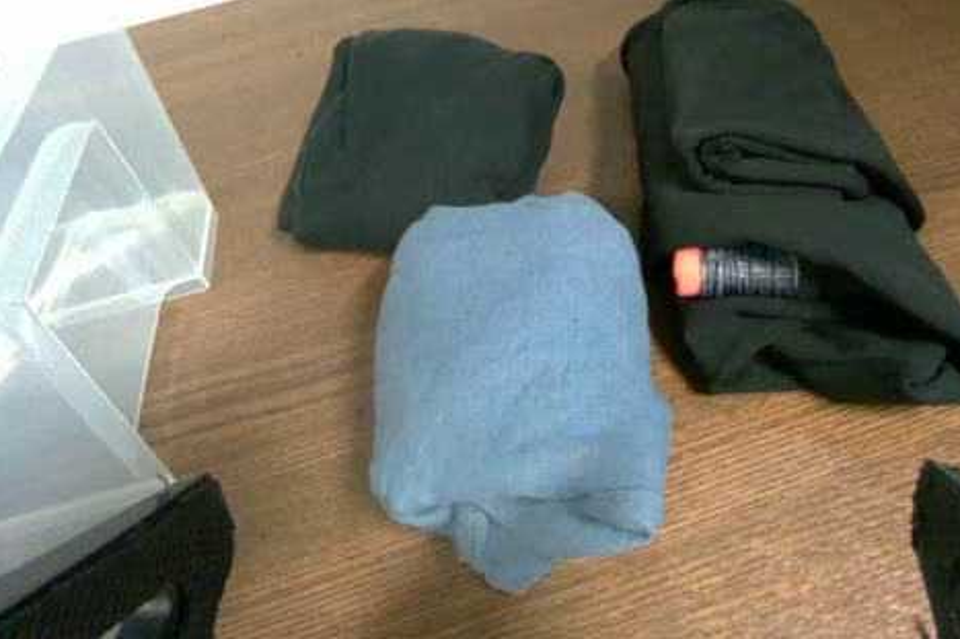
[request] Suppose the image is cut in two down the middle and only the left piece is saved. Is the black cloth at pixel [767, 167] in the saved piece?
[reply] no
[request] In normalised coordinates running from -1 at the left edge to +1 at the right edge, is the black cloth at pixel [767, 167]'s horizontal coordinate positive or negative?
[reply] positive
